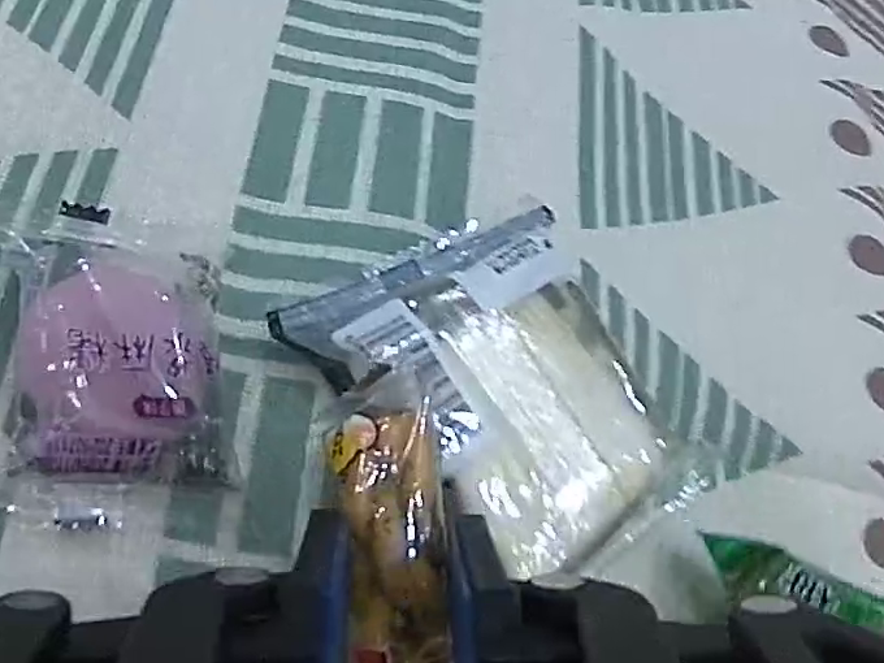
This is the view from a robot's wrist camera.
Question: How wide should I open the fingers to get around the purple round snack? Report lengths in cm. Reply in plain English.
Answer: It measures about 3.6 cm.

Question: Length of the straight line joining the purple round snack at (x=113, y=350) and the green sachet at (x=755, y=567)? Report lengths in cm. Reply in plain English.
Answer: roughly 13.9 cm

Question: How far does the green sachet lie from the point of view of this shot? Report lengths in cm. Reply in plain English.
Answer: Depth: 19.4 cm.

